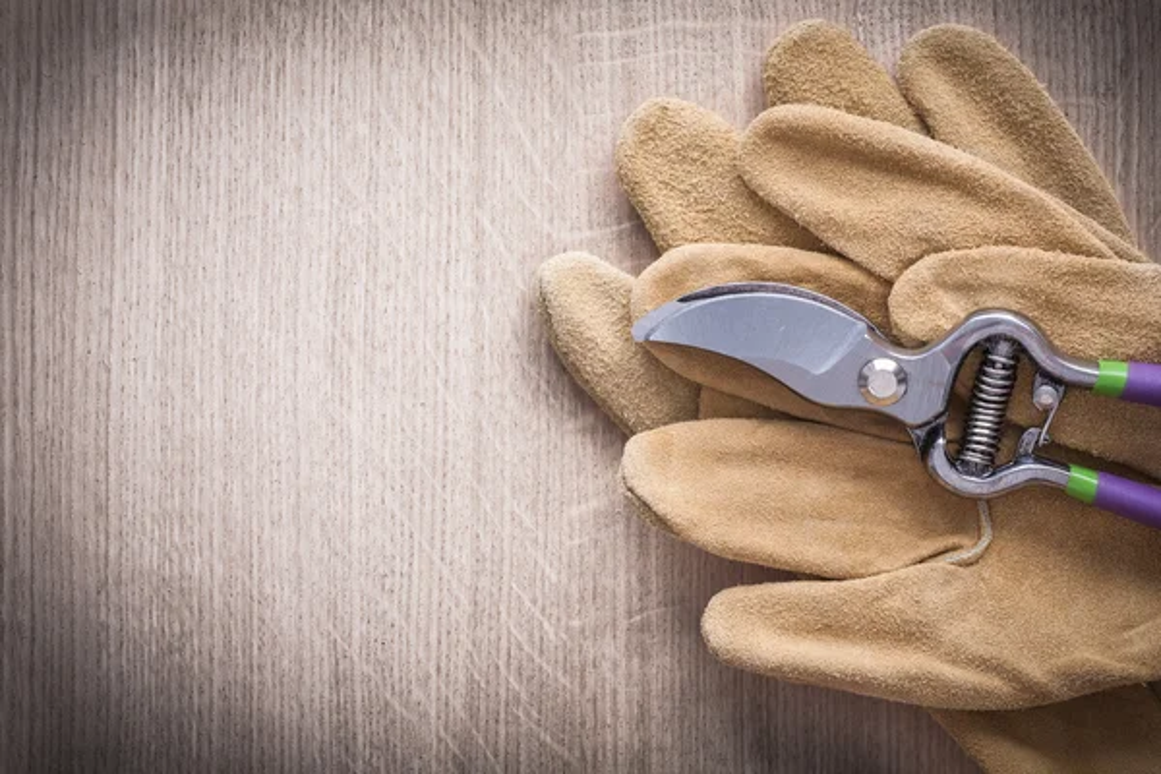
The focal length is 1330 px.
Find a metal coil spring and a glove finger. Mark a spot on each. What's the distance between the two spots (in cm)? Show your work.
Metal coil spring: at (989, 407), depth ≈ 30.3 cm
Glove finger: at (900, 194), depth ≈ 31.7 cm
Difference across the image ≈ 5.3 cm
Depth difference = 31.7 − 30.3 = 1.4 cm
Total distance = √(difference across the image² + depth difference²) = √(5.3² + 1.4²) = 5.5 cm
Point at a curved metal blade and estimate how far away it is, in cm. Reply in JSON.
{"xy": [792, 341], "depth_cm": 30.6}
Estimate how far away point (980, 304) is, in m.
0.312
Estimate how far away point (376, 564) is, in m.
0.342
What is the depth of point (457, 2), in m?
0.341
